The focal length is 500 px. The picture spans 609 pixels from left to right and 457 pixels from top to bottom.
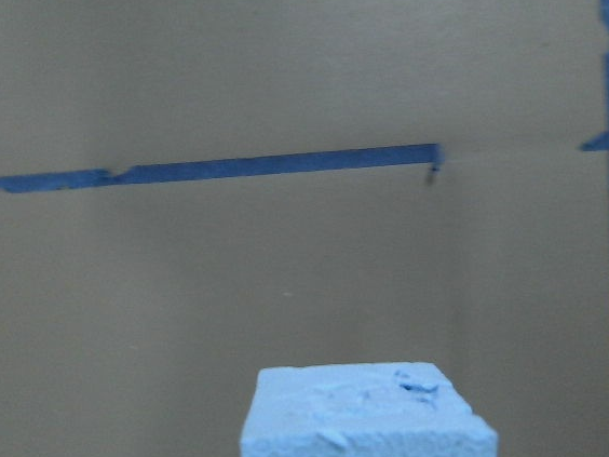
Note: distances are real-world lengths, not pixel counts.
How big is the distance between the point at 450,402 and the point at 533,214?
6.47 inches

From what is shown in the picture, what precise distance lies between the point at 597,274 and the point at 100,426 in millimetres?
278

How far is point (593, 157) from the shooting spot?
0.849 feet

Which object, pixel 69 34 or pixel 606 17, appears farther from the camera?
pixel 69 34

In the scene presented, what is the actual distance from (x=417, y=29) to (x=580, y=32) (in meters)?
0.09

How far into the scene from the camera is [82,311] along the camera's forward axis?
27.8 centimetres

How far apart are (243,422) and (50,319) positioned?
0.12m

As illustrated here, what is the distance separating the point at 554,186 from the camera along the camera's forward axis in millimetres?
260

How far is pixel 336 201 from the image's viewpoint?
26.8cm

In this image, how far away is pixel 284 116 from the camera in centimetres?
27.1

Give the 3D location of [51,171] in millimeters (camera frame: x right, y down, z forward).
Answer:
(-142, -32, 280)

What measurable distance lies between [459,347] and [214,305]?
0.435 feet

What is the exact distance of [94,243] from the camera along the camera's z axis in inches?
10.94

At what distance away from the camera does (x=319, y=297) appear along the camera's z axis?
10.55 inches

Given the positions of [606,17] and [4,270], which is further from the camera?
[4,270]

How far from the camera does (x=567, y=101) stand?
26.0cm

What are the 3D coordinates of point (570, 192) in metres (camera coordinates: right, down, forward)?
(0.139, -0.019, 0.259)

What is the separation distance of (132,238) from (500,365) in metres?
0.21

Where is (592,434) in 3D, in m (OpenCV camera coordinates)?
(0.149, 0.107, 0.256)

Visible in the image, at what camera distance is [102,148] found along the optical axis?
0.28 m
